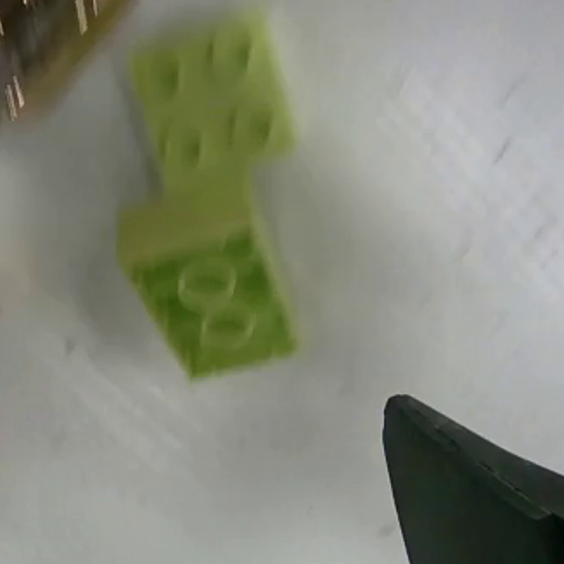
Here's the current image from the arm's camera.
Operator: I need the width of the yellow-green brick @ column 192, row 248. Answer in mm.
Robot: I'd estimate 30 millimeters.
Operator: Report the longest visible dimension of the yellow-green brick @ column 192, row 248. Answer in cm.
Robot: It's 4.7 centimeters long.
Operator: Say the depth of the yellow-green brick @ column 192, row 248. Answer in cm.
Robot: 14.8 centimeters or so.
